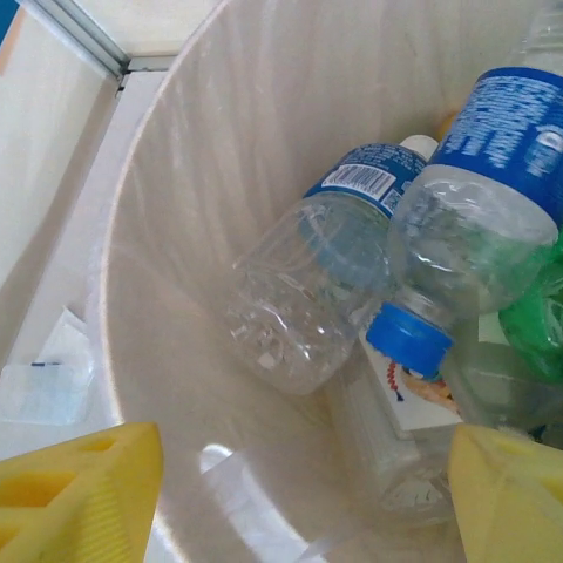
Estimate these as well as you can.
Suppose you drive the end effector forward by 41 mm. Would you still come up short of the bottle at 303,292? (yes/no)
yes
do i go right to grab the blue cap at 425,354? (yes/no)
yes
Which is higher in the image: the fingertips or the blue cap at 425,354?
the blue cap at 425,354
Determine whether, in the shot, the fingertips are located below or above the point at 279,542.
above
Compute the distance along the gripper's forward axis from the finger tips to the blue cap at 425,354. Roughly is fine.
7 cm
